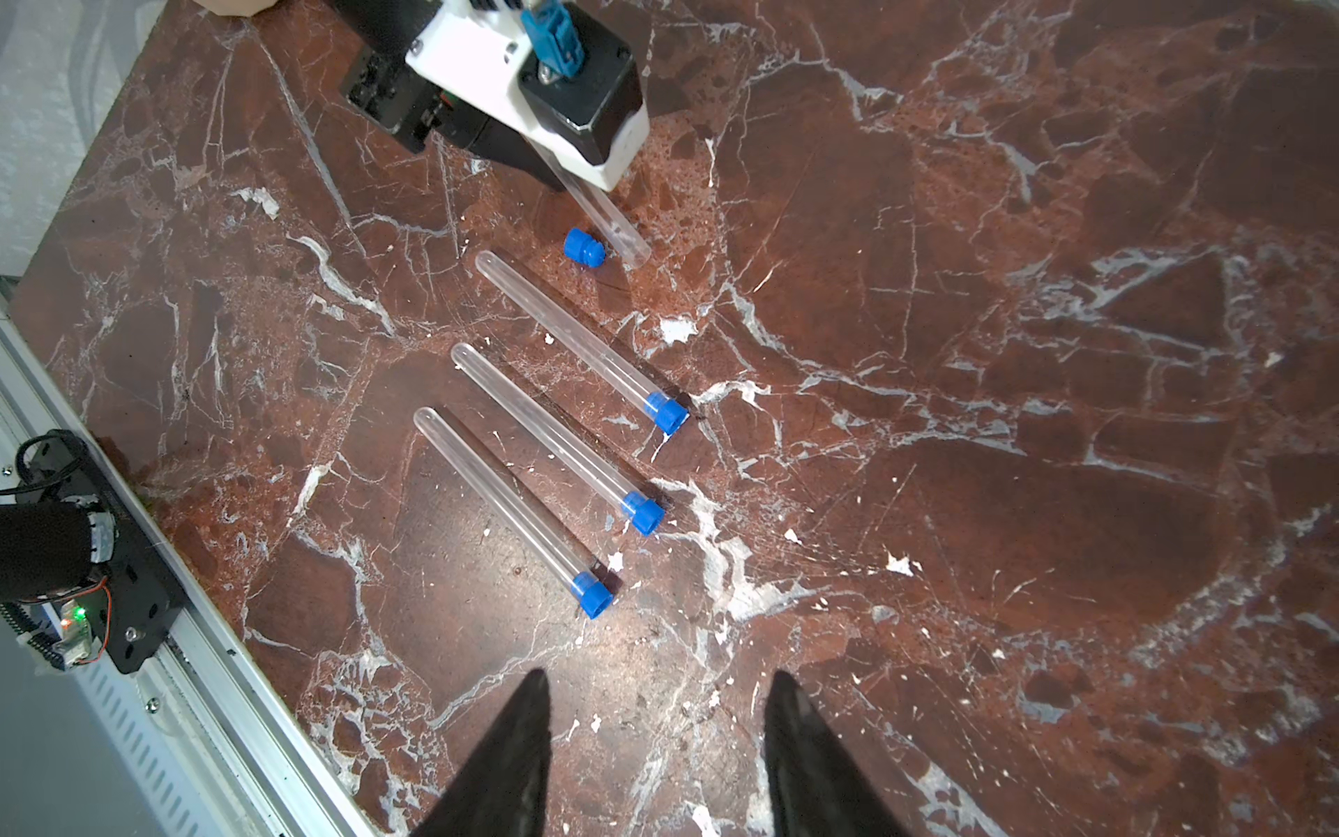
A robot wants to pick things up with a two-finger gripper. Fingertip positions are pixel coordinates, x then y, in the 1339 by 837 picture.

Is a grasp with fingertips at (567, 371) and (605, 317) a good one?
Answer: Yes

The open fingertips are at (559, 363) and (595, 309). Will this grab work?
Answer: Yes

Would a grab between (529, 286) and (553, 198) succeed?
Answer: No

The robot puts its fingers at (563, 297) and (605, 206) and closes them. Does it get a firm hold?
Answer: Yes

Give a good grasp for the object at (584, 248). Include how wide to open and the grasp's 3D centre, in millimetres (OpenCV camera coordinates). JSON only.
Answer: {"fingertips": [[575, 284], [603, 224]], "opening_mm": 36, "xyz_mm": [-38, -92, 276]}

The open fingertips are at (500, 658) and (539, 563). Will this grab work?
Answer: No

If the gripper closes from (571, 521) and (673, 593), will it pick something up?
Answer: No

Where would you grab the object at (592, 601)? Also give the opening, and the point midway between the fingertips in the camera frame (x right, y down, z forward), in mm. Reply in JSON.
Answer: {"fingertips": [[558, 605], [627, 576]], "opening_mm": 44, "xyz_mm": [-34, 87, 260]}

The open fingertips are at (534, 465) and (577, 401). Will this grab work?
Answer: Yes

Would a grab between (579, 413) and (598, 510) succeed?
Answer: No

